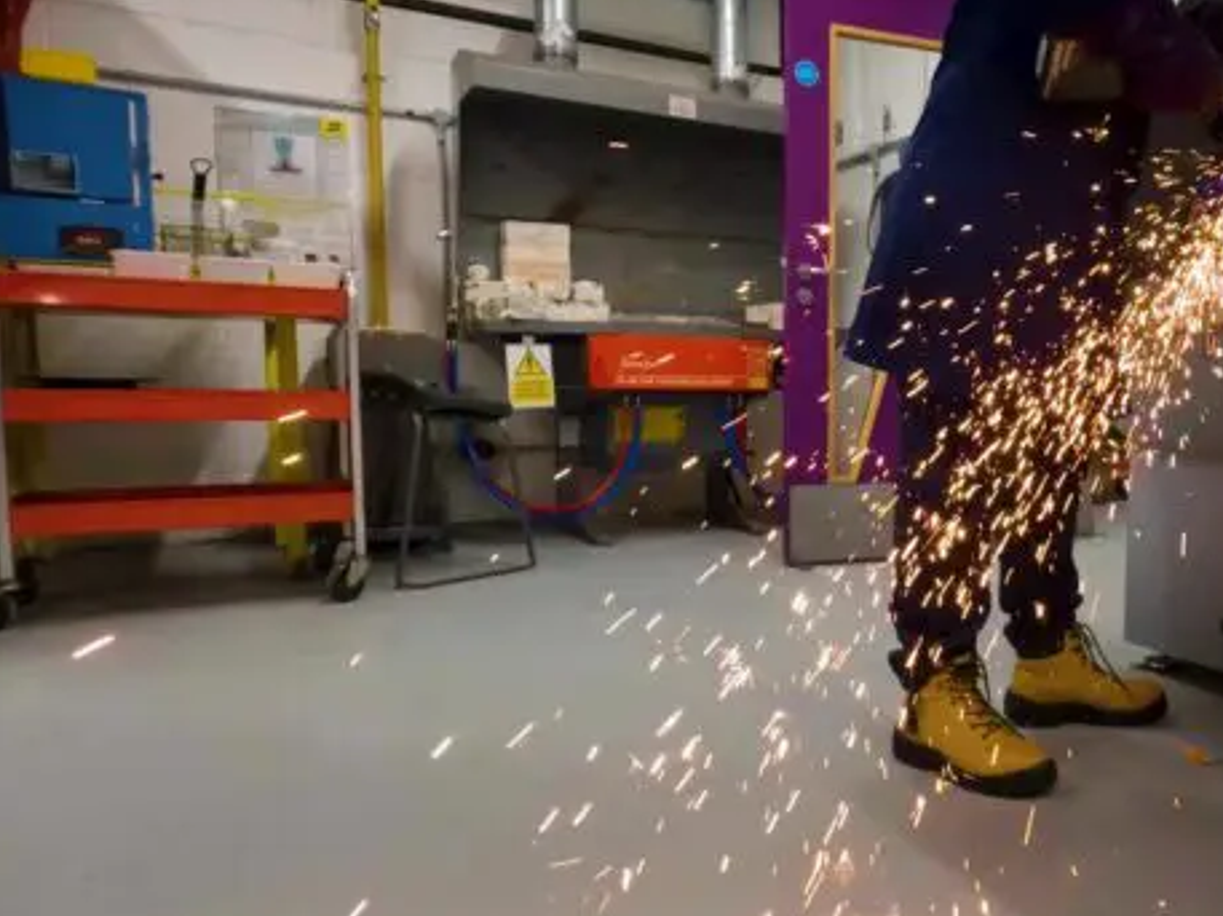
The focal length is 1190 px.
closer one? the tan work boot at 1082,687 / the man in blue coveralls at 1053,204
Answer:
the man in blue coveralls
